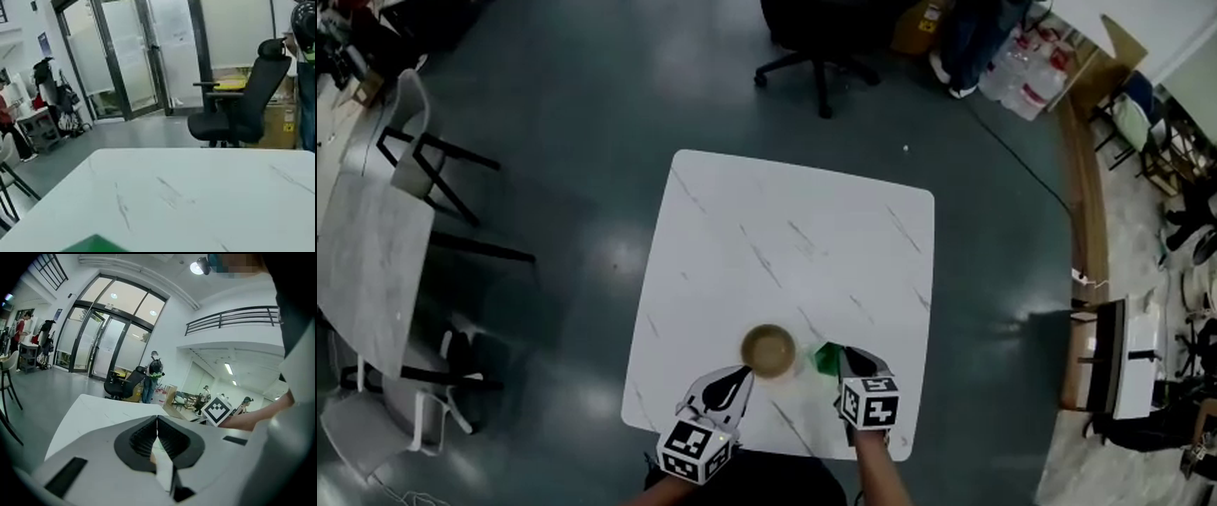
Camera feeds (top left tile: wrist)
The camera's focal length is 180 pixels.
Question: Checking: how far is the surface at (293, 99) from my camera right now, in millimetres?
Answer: Approximately 1639 mm.

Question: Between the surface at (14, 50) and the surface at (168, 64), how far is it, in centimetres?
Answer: Looks like 379.7 cm.

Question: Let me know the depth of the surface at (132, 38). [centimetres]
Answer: Approximately 298.9 cm.

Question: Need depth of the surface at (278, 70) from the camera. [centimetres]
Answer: Roughly 121.6 cm.

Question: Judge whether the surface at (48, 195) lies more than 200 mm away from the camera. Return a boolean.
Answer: True

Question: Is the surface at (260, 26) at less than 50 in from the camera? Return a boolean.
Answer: False

